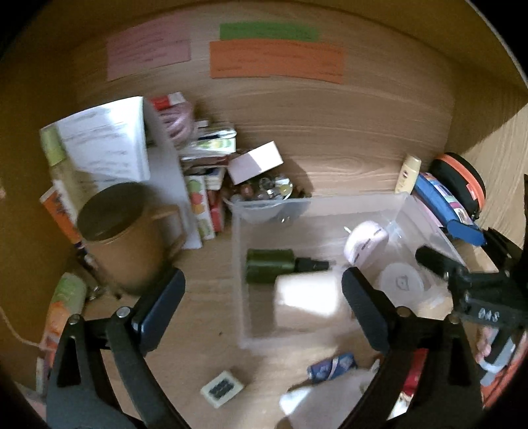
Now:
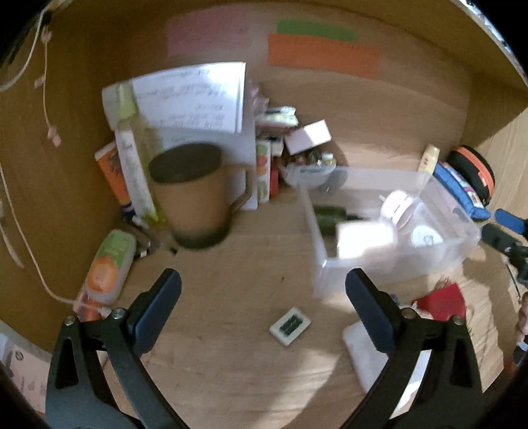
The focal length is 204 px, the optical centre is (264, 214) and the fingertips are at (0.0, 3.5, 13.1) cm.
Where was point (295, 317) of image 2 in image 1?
[225, 381]
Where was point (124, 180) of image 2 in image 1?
[71, 220]
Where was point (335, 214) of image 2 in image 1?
[280, 258]
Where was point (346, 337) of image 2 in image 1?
[283, 403]
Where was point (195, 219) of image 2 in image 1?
[126, 272]
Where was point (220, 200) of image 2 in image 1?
[150, 248]
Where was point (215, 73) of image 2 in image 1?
[116, 113]
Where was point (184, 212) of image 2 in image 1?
[114, 265]
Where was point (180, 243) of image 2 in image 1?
[123, 289]
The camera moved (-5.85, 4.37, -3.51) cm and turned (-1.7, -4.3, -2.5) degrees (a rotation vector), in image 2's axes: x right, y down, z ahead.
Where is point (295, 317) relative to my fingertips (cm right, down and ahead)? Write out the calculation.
Match in image 1: (225, 381)
Lens distortion: too large to triangulate
Depth ≈ 17.4 cm
Right of the camera ≈ 2.9 cm
Down from the camera ≈ 9.7 cm
From the fingertips = (right, down, depth) - fingertips = (2.9, 9.7, 17.4) - (0.0, 3.5, 13.1) = (2.9, 6.2, 4.3) cm
Would closing now pinch that exact spot? no
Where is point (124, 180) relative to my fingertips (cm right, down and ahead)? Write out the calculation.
Match in image 1: (71, 220)
Lens distortion: too large to triangulate
Depth ≈ 25.5 cm
Right of the camera ≈ -21.3 cm
Down from the camera ≈ -5.2 cm
From the fingertips = (right, down, depth) - fingertips = (-21.3, -5.2, 25.5) - (0.0, 3.5, 13.1) = (-21.3, -8.7, 12.4) cm
Would closing now pinch that exact spot? no
